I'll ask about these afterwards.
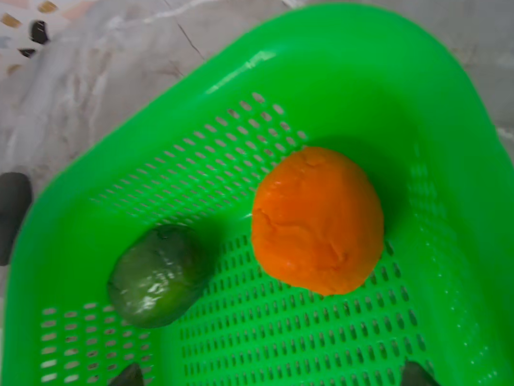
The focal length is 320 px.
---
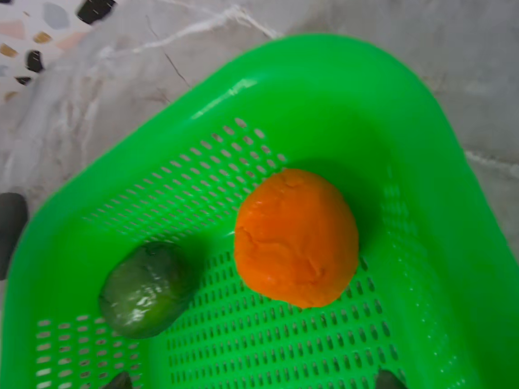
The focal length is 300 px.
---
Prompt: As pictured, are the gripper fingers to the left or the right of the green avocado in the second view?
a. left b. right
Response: b.

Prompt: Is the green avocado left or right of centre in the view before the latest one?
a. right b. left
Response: b.

